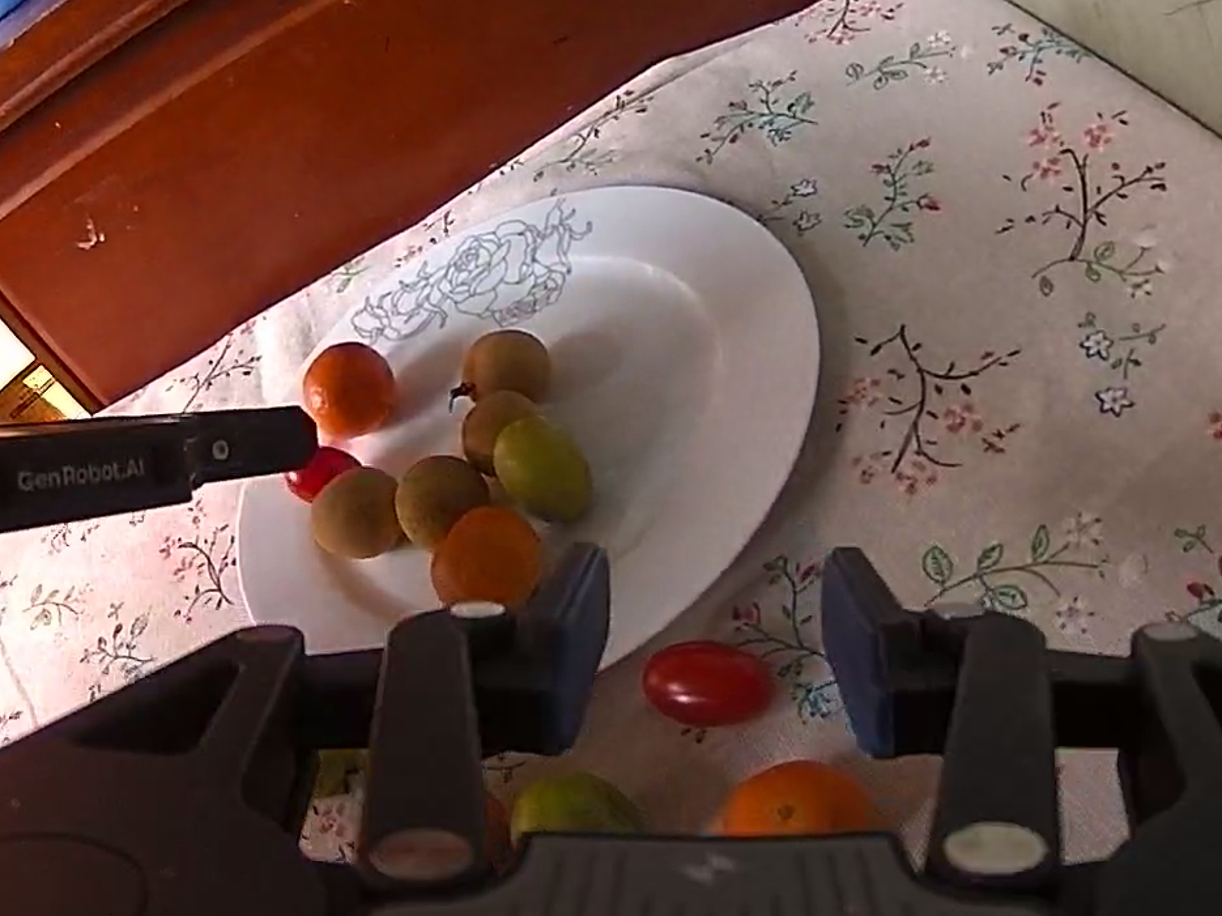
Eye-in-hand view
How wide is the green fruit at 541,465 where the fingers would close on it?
32 mm
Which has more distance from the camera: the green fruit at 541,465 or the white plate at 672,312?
the white plate
